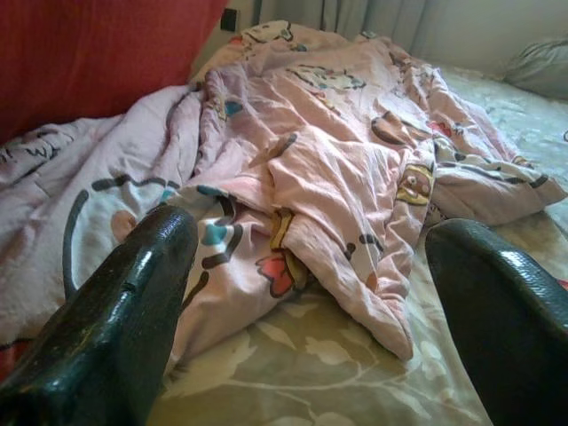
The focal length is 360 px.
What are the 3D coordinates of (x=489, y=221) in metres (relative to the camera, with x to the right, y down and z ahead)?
(0.307, 0.013, 0.534)

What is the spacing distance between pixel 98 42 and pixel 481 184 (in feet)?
1.705

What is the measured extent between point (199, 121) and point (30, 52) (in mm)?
269

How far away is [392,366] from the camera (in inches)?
13.02

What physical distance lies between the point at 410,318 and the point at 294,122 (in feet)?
1.324

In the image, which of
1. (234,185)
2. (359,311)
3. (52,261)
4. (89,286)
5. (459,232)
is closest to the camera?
(89,286)

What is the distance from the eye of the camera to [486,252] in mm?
76

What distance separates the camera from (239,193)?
390 mm

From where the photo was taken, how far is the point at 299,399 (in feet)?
0.998

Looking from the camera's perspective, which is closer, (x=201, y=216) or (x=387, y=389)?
(x=387, y=389)

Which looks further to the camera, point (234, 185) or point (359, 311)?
point (234, 185)

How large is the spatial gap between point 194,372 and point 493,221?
0.473 meters

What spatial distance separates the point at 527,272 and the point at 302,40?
121.0cm

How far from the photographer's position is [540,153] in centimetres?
87.2

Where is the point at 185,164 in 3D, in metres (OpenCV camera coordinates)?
(-0.126, -0.061, 0.452)

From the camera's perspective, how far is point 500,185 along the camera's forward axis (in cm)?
51.8

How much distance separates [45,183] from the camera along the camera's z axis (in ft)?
1.086

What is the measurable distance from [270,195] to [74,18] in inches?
10.33

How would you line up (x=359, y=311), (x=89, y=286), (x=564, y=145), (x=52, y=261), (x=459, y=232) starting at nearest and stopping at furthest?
(x=89, y=286) < (x=459, y=232) < (x=52, y=261) < (x=359, y=311) < (x=564, y=145)

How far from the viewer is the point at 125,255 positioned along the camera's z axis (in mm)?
72

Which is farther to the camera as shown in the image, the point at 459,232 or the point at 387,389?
the point at 387,389

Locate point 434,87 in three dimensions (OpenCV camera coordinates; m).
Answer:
(0.404, -0.341, 0.963)

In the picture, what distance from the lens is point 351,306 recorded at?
33.8 centimetres
